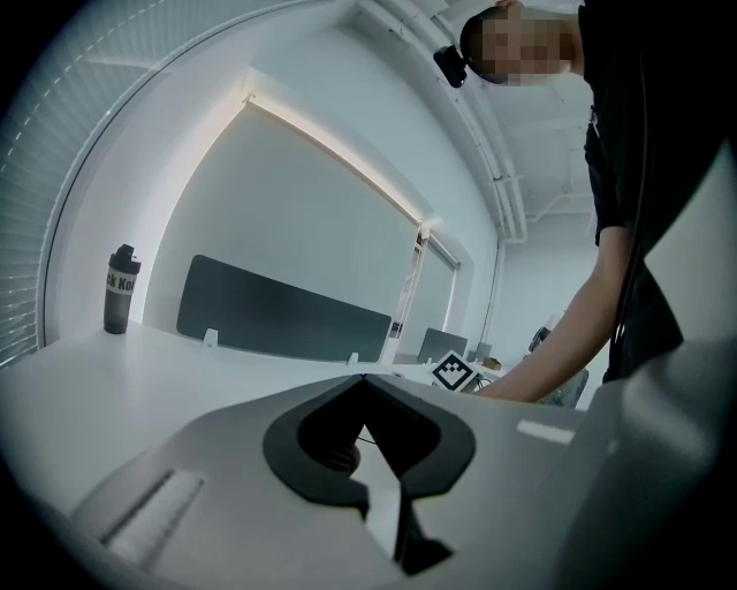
Between pixel <502, 259> and pixel <349, 343>, which is further from where the shot was taken?
=> Pixel <502, 259>.
How far is pixel <286, 169> away from pixel <349, 343>?
=> ~31.7 inches.
Estimate the distance between the camera and pixel <389, 172>.
=> ~34.4 inches.
From the camera, how far is pixel <217, 196>?
=> ~18.9 inches.
How far away does pixel <480, 307> sit from the point where this was shot?
=> ~80.9 inches.
Need to know if pixel <356, 244> is further from the camera than pixel <286, 169>. Yes or no?
=> Yes.
